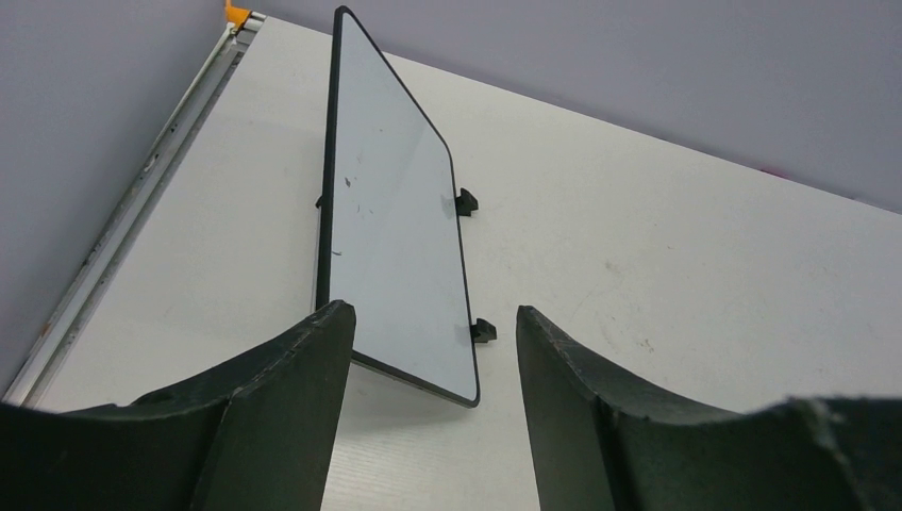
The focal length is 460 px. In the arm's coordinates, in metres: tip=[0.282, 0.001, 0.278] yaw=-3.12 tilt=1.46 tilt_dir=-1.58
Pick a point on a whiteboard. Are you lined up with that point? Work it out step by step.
Whiteboard: pixel (389, 261)
Spot straight below the gripper: (352, 454)
Offset right in the picture ≈ 0.000 m
Offset up in the picture ≈ 0.105 m
Picture right, in the arm's axes = (cos(yaw), sin(yaw)) = (cos(-3.12), sin(-3.12)) = (-1.000, -0.022)
Picture up, in the arm's axes = (-sin(yaw), cos(yaw)) = (0.022, -1.000)
Move = offset right × picture right + offset up × picture up = 0.000 × (-1.000, -0.022) + 0.105 × (0.022, -1.000) = (0.002, -0.105) m
Goal = tip + move = (0.282, 0.001) + (0.002, -0.105) = (0.284, -0.104) m
Length of the move = √(0.002² + (-0.105)²) = 0.105 m
Lined up (within 0.02 m)? 0.105 ≥ 0.02, so no
